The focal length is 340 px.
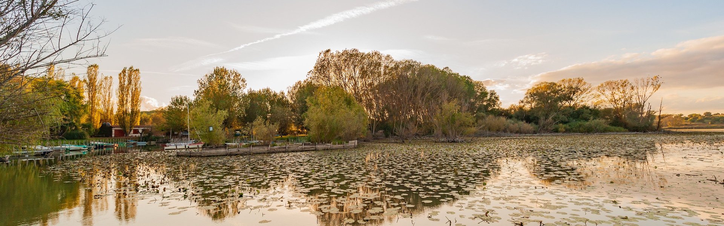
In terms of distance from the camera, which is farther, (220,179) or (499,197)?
(220,179)

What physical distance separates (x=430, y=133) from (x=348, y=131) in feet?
65.4

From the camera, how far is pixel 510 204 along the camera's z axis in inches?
322

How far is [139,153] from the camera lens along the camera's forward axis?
29.8m

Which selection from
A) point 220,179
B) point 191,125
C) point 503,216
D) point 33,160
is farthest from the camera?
point 191,125

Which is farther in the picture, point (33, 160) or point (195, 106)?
point (195, 106)

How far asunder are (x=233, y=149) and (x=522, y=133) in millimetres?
47275

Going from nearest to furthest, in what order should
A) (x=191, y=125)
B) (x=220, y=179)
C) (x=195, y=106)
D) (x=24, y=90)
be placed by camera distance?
(x=24, y=90), (x=220, y=179), (x=191, y=125), (x=195, y=106)

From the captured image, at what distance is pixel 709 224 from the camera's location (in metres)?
6.23

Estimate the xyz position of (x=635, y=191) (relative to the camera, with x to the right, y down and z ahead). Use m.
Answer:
(7.51, 2.15, 9.42)

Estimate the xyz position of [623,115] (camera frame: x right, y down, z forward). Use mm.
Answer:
(44883, 486, 59031)

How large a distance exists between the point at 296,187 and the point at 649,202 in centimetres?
930

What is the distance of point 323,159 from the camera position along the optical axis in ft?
64.6

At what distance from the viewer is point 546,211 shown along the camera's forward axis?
739 cm

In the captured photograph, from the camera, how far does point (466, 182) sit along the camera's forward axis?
11.2m

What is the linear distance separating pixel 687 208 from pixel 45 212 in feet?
48.5

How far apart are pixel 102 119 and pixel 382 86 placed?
4593 centimetres

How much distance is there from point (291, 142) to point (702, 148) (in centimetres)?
3255

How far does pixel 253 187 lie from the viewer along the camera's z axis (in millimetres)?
11117

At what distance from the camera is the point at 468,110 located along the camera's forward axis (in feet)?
160

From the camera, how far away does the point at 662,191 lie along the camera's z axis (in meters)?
9.23

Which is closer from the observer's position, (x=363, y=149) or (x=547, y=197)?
(x=547, y=197)

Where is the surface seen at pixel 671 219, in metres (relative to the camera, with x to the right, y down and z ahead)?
(5.94, 2.05, 6.60)
